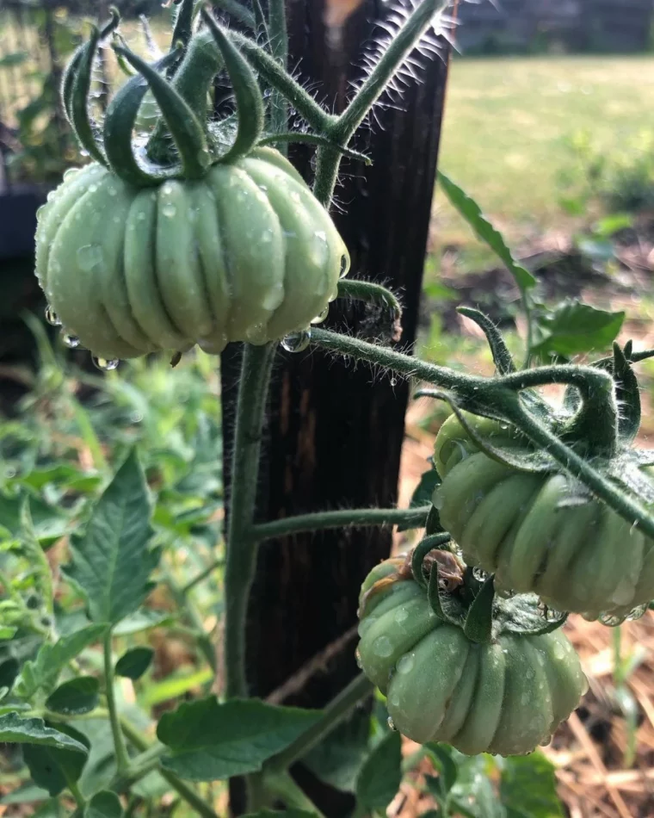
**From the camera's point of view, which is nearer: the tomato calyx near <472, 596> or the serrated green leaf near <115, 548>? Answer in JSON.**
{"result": "tomato calyx"}

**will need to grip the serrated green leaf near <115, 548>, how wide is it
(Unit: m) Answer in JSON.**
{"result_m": 0.029}

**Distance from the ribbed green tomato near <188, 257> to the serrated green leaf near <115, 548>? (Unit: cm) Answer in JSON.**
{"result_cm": 16.6}

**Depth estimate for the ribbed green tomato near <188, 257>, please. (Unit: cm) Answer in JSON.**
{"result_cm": 24.4}

